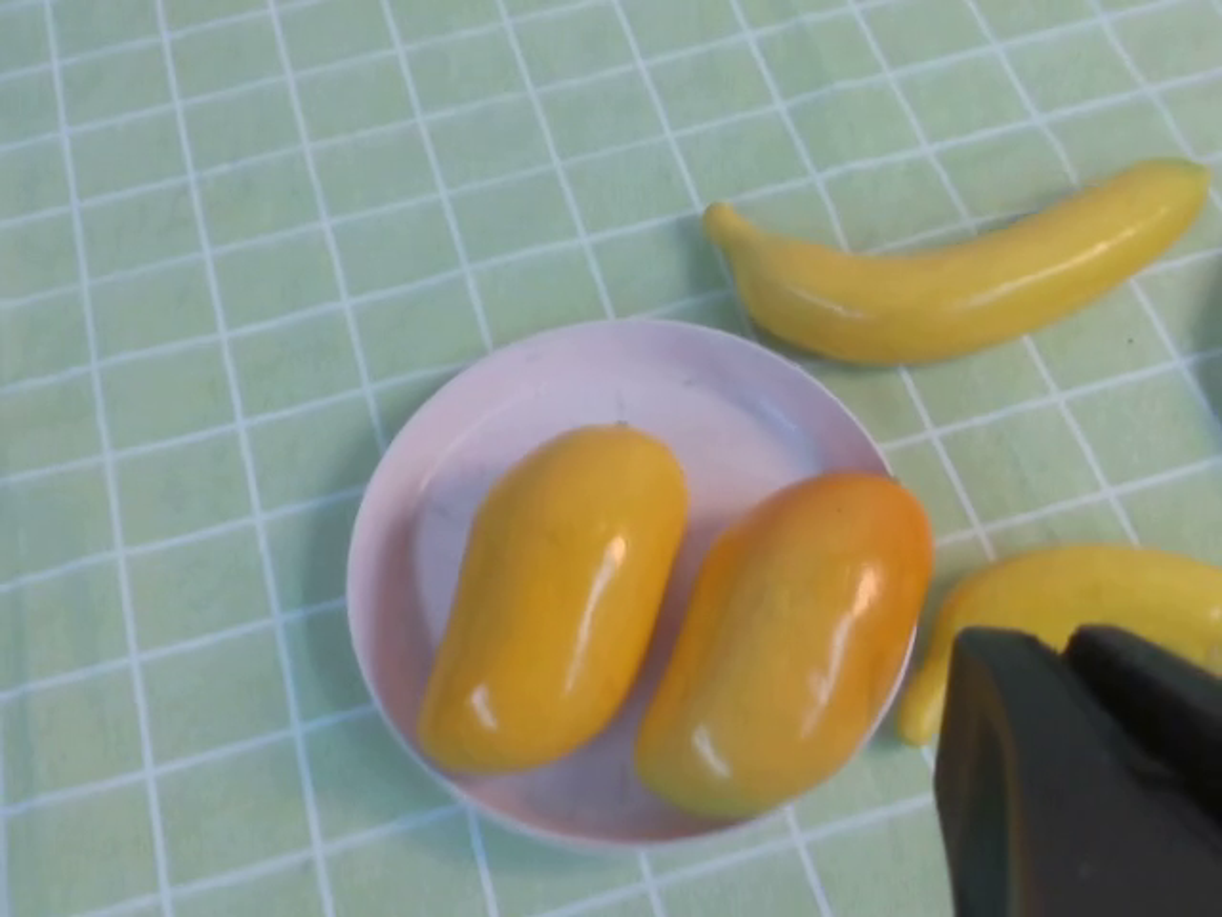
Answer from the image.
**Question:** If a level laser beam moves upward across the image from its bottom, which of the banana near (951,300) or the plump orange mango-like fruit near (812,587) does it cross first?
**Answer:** The plump orange mango-like fruit.

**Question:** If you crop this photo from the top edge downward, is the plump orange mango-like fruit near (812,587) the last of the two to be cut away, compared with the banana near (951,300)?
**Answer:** Yes.

